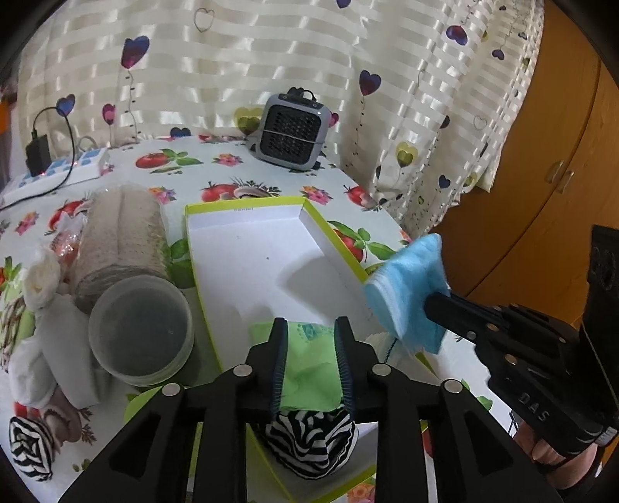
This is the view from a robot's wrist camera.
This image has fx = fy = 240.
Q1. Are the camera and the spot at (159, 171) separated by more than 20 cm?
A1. yes

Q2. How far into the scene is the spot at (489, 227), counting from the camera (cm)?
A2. 72.6 cm

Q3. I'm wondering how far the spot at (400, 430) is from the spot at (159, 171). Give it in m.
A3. 0.421 m

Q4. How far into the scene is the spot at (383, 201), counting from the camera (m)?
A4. 0.755 m

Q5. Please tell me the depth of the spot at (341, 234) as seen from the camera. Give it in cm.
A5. 32.5 cm

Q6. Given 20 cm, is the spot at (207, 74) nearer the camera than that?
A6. no

